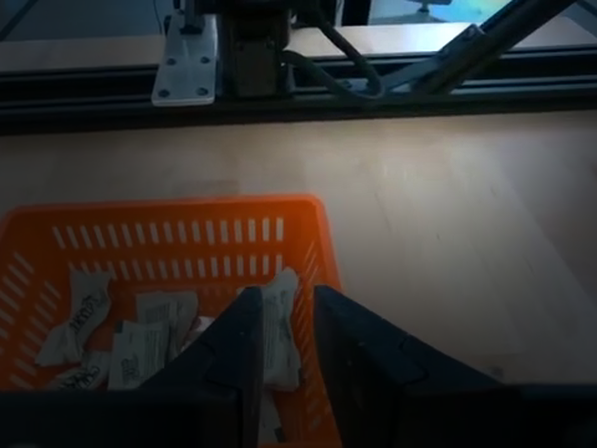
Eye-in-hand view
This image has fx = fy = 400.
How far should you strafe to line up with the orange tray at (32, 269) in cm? 12 centimeters to the left
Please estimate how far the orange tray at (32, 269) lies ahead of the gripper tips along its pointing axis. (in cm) approx. 8 centimeters
